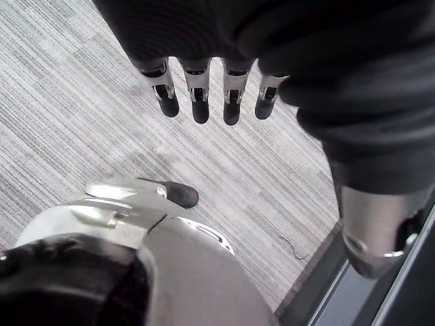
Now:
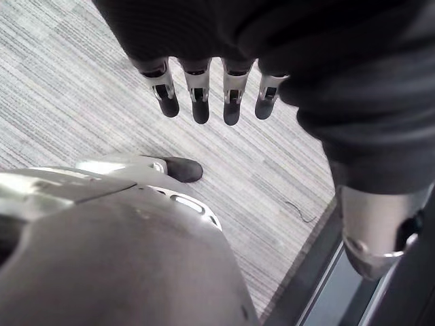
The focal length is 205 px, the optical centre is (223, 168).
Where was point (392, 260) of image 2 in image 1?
on the gripper
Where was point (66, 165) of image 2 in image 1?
[66, 181]
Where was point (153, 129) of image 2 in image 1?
[154, 153]
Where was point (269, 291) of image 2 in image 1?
out of view
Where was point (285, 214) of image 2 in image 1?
[278, 249]
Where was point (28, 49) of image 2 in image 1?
[45, 69]
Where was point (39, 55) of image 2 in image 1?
[56, 76]
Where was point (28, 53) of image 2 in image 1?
[45, 73]
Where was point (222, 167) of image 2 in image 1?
[218, 195]
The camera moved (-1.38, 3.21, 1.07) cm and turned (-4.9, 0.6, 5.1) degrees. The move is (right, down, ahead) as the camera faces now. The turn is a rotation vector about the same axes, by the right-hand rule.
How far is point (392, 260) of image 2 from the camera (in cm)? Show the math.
In image 1: it moves with the camera, so can't triangulate
Depth by eye ≈ 8.1 cm
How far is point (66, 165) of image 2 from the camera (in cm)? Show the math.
In image 1: (66, 181)
Lens distortion: small
With the camera's turn undone = (66, 181) rotated by (4.9, -0.6, -5.1) degrees = (64, 178)
Shift in y = 178 − 165 = 13 px
Pixels from centre = 178 − 168 = 10 px
Depth = (focal length × move down − pixels from centre × move ahead) ÷ shift = (205 × 3.21 − 10 × 1.07) ÷ 13 = (658.05 − 10.7) ÷ 13 = 647.35 ÷ 13 = 49.8 cm
